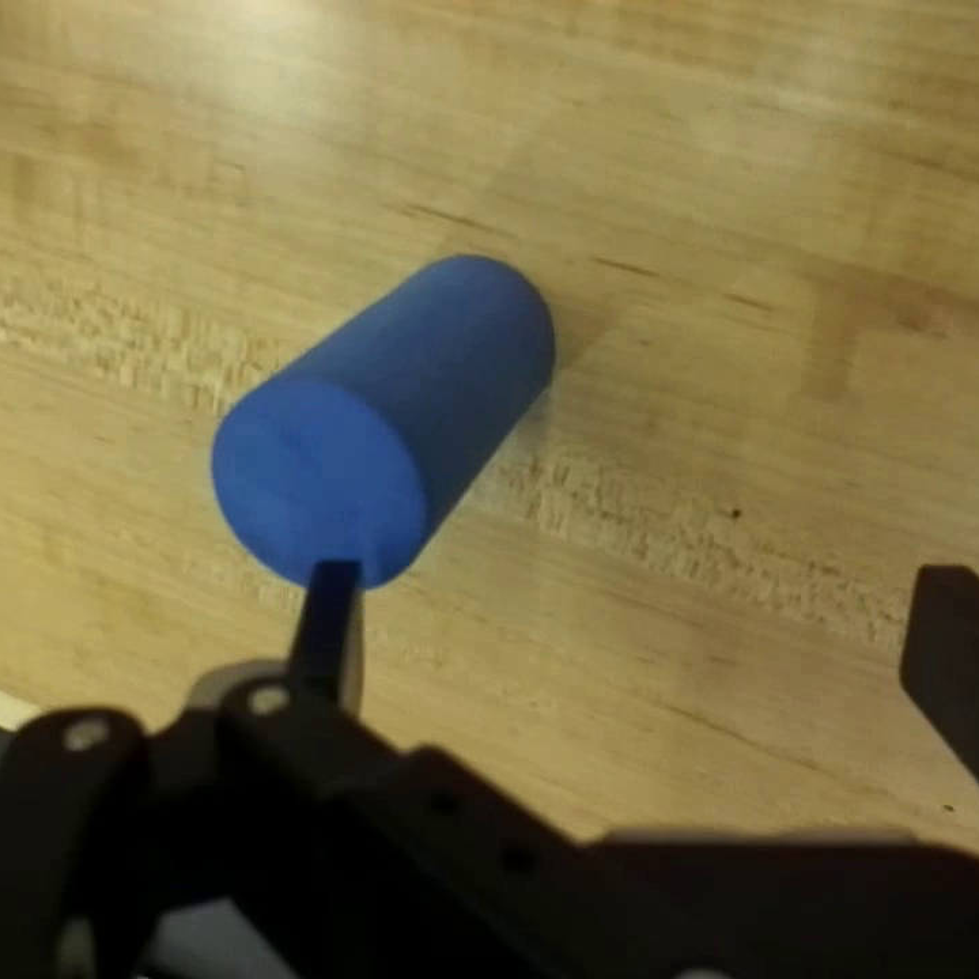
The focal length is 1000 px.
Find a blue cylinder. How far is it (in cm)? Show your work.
Pixel: (359, 439)
Endpoints: (316, 344), (464, 492)
Apparent size = √((464 - 316)² + (492 - 344)²) = 209 px
True size ≈ 3.3 cm
Distance = focal length · true size / apparent size = 1000 · 3.3 / 209 = 15.8 cm
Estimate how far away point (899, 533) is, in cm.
20.1
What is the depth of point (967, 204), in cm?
17.4
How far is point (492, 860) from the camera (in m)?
0.083
